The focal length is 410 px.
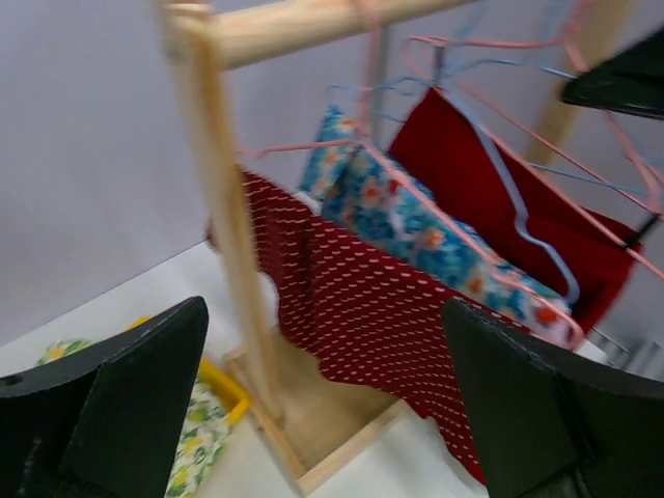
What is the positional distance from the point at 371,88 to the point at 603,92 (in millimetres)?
693

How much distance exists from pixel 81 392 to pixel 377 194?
1.476 feet

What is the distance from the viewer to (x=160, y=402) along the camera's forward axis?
106 millimetres

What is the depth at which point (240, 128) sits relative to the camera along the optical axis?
30.22 inches

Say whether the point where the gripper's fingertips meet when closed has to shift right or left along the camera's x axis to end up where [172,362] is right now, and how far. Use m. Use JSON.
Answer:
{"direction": "left", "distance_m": 0.044}

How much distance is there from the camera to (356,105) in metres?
0.947

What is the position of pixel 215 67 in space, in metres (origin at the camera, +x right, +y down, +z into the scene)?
(-0.062, -0.096, 0.209)

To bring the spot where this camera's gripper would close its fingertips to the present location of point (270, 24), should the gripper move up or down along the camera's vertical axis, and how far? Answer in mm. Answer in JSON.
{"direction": "up", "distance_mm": 149}

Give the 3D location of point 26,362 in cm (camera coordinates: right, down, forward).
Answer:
(-52.0, 18.6, 67.7)

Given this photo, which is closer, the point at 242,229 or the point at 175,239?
the point at 242,229

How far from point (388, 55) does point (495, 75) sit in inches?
10.19

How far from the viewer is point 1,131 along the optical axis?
52.1cm

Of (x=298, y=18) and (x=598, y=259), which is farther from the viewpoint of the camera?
(x=598, y=259)

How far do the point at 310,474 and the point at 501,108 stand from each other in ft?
2.266

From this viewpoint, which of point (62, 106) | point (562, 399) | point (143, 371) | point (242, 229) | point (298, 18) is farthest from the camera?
point (62, 106)

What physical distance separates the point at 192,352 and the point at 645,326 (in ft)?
2.837

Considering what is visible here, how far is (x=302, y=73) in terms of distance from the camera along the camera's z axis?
79.1 cm

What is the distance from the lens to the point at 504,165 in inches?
17.13

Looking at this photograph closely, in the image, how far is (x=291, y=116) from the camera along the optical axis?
2.738 feet

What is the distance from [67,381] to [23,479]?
0.60 inches

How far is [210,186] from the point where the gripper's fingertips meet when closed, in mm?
159

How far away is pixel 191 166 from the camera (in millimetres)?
745

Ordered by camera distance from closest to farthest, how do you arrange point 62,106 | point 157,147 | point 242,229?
point 242,229 < point 62,106 < point 157,147

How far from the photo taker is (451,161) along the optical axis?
0.472 meters

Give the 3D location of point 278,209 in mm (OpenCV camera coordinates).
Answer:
(-59, -47, 435)

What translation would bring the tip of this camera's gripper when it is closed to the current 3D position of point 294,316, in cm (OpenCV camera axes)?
(-4.7, 6.0, 35.0)

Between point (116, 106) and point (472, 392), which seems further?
point (116, 106)
